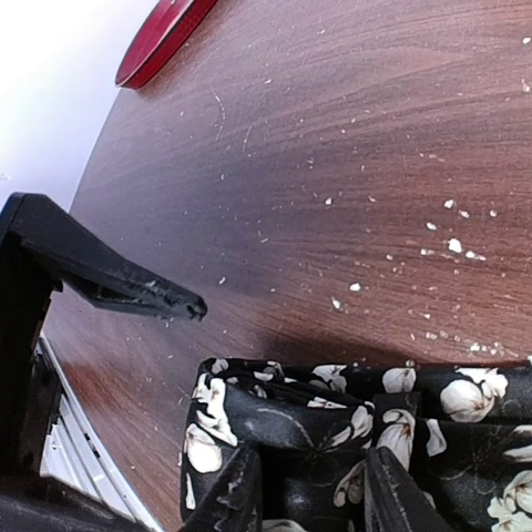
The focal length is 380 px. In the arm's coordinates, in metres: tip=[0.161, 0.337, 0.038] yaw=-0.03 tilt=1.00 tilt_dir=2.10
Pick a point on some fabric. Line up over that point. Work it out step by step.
Fabric: at (519, 449)
Where the gripper would land: (312, 466)
Error right in the image ≈ 0.050 m
Error up in the image ≈ 0.001 m
Image right, in the arm's axes = (cos(yaw), sin(yaw)) = (cos(-0.03), sin(-0.03)) = (1.000, -0.030)
Image up, in the arm's axes = (-sin(yaw), cos(yaw)) = (0.030, 1.000)
Move = error right × image right + error up × image up = 0.050 × (1.000, -0.030) + 0.001 × (0.030, 1.000) = (0.050, -0.001) m
Target = tip + move = (0.161, 0.337) + (0.050, -0.001) = (0.211, 0.336) m
Distance to move = √(0.050² + (-0.001)²) = 0.050 m
Lined up already (within 0.02 m)? 0.050 ≥ 0.02, so no
